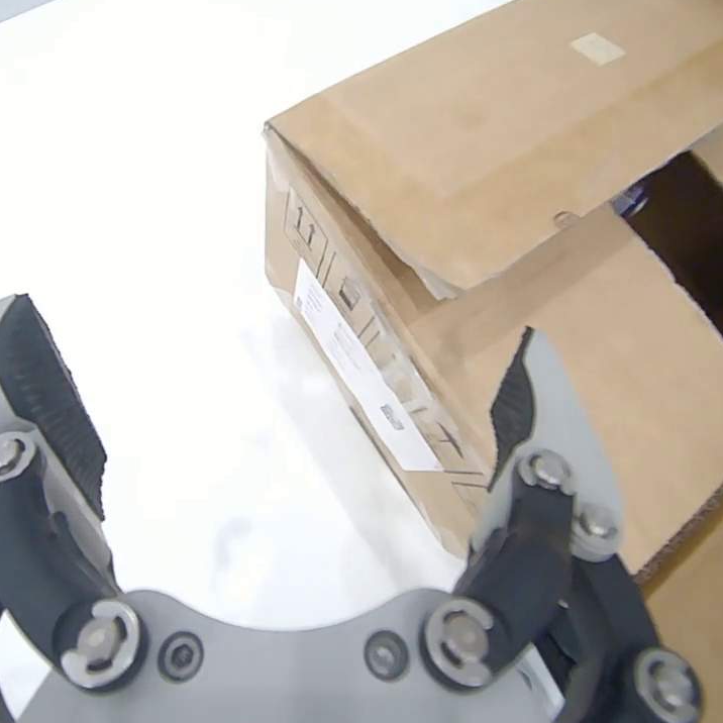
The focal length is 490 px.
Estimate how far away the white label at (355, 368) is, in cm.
27.2
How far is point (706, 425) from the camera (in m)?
0.199
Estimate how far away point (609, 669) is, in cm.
7.1
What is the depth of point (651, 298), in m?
0.213
